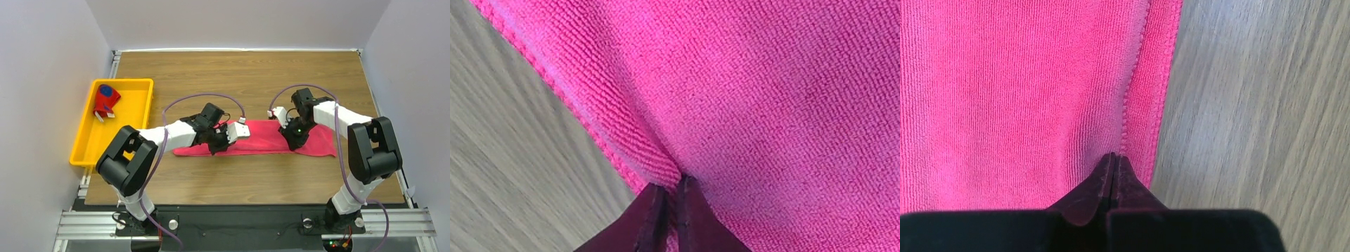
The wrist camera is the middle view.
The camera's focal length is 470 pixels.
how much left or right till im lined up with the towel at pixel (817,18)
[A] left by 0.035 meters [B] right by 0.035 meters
B
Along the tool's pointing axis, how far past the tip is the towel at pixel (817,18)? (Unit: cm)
0.9 centimeters
